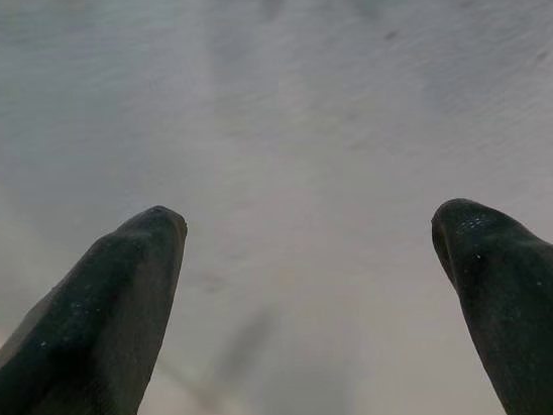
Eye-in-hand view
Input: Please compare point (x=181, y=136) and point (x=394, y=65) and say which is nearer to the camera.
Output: Point (x=394, y=65)
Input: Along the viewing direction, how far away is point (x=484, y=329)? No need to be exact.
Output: Approximately 8 centimetres
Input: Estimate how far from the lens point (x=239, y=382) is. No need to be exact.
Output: Approximately 28 centimetres
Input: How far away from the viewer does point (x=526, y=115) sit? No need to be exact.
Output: Approximately 13 centimetres
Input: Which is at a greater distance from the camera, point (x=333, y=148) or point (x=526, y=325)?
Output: Point (x=333, y=148)
